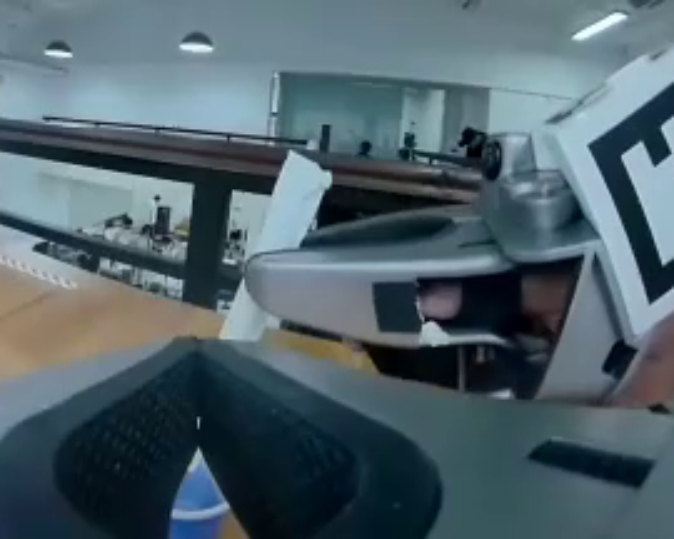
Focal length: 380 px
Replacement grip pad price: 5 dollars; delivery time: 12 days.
So which is further, the point near (285,230) or point (418,103)? Tell me briefly.
It's point (418,103).

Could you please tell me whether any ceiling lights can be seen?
Yes, they can.

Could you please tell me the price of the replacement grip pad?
5 dollars

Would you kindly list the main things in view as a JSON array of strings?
["dark gripper fingers", "silver-grey gripper device", "black-and-white marker", "blue object", "wooden surface", "dark railing or frame", "hanging lamps", "glass window or panel"]

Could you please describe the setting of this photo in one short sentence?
It is a bright indoor room with white walls, like a lab or workshop.

